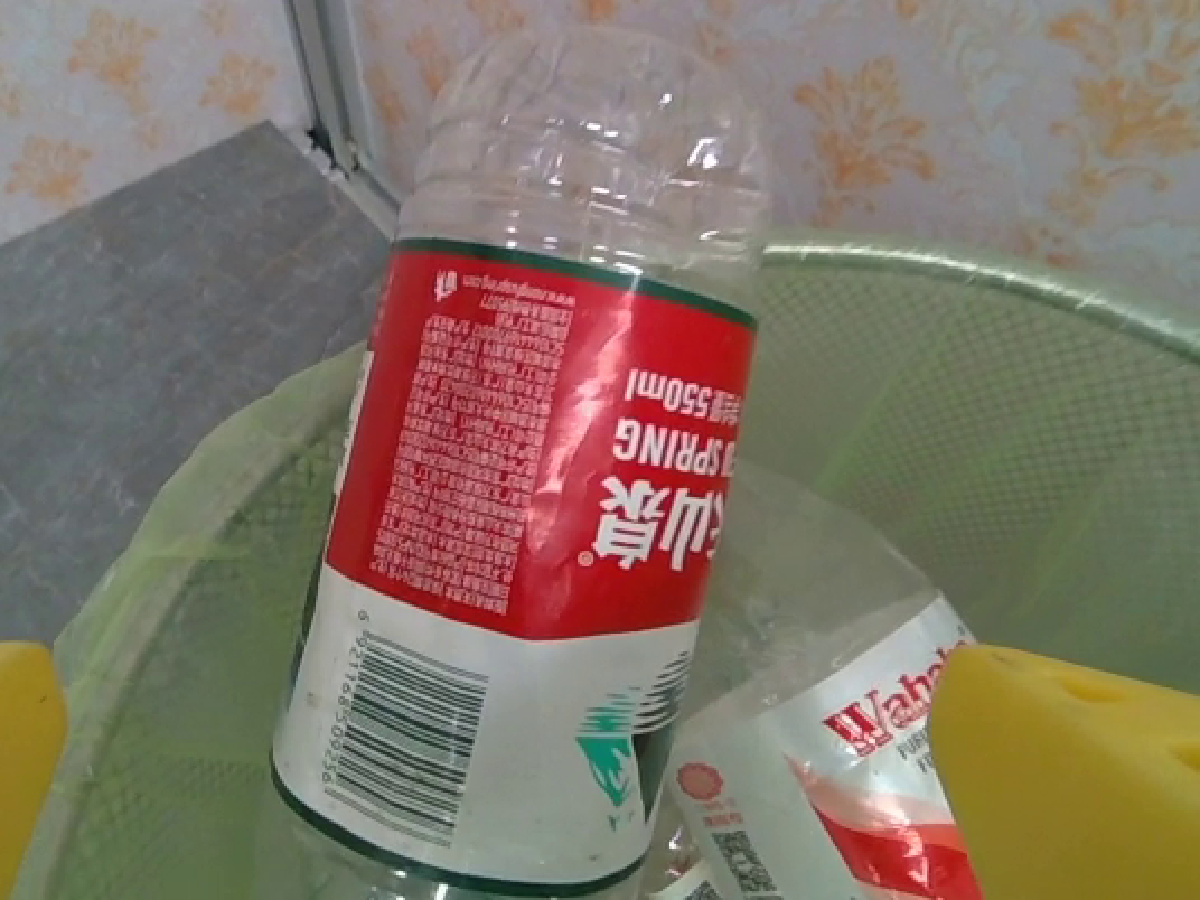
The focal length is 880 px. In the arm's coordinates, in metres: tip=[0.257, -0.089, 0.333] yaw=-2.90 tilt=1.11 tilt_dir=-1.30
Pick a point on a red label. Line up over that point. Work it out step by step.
Red label: pixel (540, 453)
Where the gripper would land: (513, 767)
Error right in the picture ~ 0.006 m
Error up in the picture ~ 0.037 m
Picture right, in the arm's axes = (cos(yaw), sin(yaw)) = (cos(-2.90), sin(-2.90)) = (-0.971, -0.239)
Picture up, in the arm's axes = (-sin(yaw), cos(yaw)) = (0.239, -0.971)
Move = error right * picture right + error up * picture up = 0.006 * (-0.971, -0.239) + 0.037 * (0.239, -0.971) = (0.003, -0.037) m
Target = tip + move = (0.257, -0.089) + (0.003, -0.037) = (0.260, -0.126) m
Distance to move = sqrt(0.003**2 + (-0.037)**2) = 0.037 m
Lined up already (within 0.02 m)? 0.037 >= 0.02, so no
